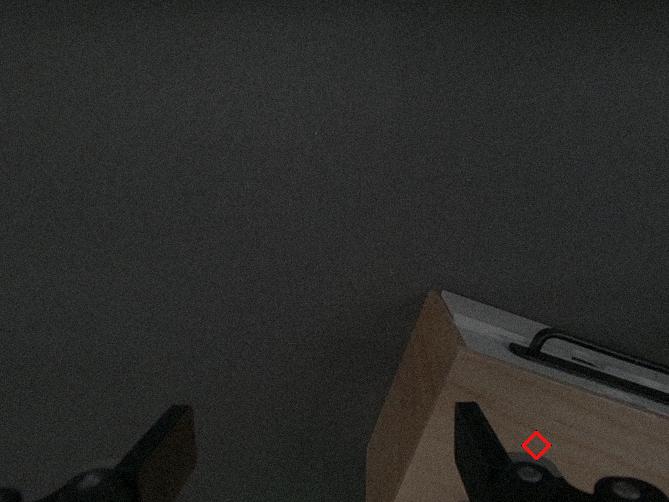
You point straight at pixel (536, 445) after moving 17.8 cm right and 12.5 cm down.
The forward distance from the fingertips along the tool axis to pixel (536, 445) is 23.4 cm.
